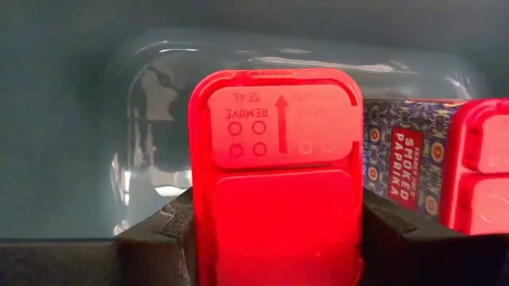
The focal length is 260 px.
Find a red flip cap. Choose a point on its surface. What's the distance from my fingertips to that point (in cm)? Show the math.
Where the fingertips would meet: at (277, 184), depth ≈ 10.9 cm
Red flip cap: at (276, 117), depth ≈ 6.9 cm
Forward = object depth - fingertip depth = 6.9 - 10.9 = -4.0 cm
Right of the fingertips ≈ -0.4 cm
Down from the fingertips ≈ -2.5 cm
Total distance = √(forward² + right² + down²) = √((-4.0)² + (-0.4)² + (-2.5)²) = 4.7 cm
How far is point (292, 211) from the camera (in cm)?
7.0
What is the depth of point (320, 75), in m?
0.071
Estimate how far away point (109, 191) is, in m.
0.155
